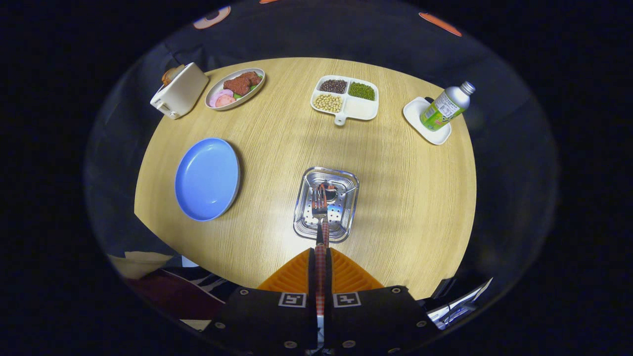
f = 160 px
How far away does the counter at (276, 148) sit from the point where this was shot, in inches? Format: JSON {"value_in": 13}
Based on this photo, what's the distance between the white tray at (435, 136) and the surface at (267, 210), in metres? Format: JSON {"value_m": 0.42}
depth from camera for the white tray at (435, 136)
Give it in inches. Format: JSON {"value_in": 12}
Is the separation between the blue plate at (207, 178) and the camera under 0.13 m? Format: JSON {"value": false}
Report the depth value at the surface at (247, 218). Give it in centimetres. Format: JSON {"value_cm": 30}
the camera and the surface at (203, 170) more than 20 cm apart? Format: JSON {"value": true}
